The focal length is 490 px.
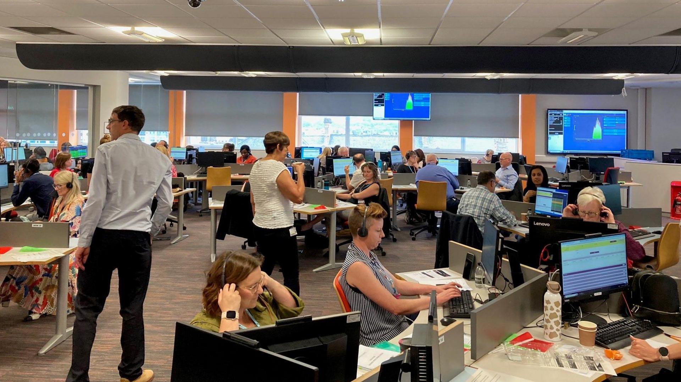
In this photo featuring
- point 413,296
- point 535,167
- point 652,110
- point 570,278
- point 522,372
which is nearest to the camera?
point 522,372

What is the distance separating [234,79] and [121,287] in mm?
9968

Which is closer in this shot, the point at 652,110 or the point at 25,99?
the point at 25,99

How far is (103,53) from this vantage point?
774 cm

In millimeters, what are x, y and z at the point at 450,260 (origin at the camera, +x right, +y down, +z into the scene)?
(787, 492, 3477)

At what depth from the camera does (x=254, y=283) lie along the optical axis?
200 centimetres

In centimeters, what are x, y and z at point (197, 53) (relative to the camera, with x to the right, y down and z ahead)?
(-229, -221, 780)

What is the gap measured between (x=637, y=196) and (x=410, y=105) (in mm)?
5904

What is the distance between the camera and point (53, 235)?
3.61 meters

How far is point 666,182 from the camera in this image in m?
10.1

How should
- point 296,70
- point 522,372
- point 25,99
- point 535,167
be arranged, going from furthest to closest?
point 25,99 → point 296,70 → point 535,167 → point 522,372

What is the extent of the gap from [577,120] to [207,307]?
13.6 metres

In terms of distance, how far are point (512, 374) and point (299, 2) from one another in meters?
4.52

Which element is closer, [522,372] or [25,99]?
[522,372]

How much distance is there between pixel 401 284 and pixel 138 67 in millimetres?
6608

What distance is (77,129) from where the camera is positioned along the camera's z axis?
39.0 feet

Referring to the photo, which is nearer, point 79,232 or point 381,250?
point 79,232

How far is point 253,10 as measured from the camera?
5.68 m

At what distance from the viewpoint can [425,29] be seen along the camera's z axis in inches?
255

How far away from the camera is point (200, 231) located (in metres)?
7.92

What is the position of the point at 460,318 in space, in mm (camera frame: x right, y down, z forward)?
(610, 647, 2482)

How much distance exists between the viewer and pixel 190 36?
286 inches

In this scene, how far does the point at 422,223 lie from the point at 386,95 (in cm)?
555
